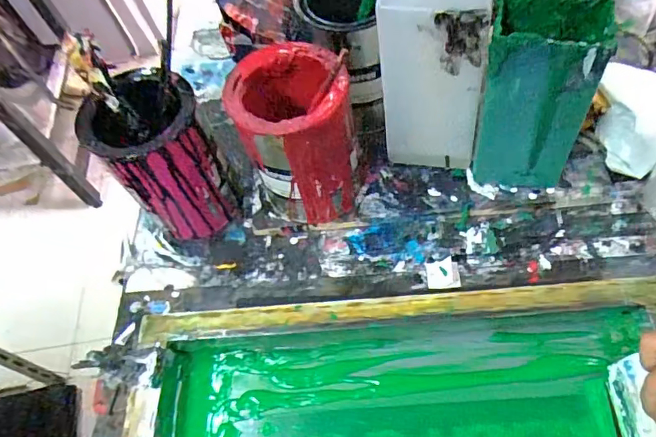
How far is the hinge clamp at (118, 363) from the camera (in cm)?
42.5
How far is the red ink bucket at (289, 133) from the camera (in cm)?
49.5
